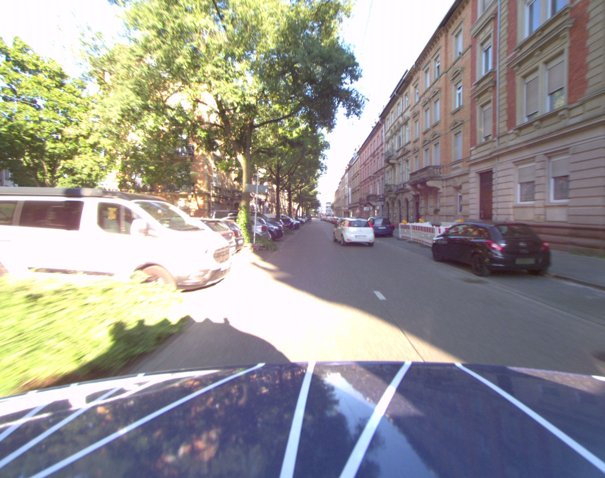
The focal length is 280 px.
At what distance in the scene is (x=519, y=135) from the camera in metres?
12.3

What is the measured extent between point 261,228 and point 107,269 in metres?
10.5

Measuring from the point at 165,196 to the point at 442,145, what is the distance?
940 inches

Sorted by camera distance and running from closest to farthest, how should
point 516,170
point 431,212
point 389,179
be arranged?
1. point 516,170
2. point 431,212
3. point 389,179

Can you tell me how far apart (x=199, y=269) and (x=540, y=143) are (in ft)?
44.8

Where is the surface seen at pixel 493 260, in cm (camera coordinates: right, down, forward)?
(475, 51, 696)

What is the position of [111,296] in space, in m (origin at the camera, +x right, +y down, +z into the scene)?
(-2.43, 0.72, 3.78)

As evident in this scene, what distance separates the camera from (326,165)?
2798 centimetres

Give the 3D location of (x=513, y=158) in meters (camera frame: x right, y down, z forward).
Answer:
(9.98, -3.82, 12.78)

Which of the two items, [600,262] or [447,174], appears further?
[447,174]

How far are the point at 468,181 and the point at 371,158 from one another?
109ft

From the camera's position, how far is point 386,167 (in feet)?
123

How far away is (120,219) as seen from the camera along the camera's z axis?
5266 mm

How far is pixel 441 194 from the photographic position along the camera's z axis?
66.9 ft

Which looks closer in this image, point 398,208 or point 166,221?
point 166,221

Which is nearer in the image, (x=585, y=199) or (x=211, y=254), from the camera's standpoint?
(x=211, y=254)

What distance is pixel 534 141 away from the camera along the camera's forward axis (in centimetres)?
1120

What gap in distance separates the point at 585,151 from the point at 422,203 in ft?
49.8

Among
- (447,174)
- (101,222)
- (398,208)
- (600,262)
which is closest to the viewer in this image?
(101,222)

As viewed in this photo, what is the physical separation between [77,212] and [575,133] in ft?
48.0

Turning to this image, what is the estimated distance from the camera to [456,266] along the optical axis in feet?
31.9

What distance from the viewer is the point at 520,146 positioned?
39.5 ft

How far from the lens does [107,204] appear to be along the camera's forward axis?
525 centimetres
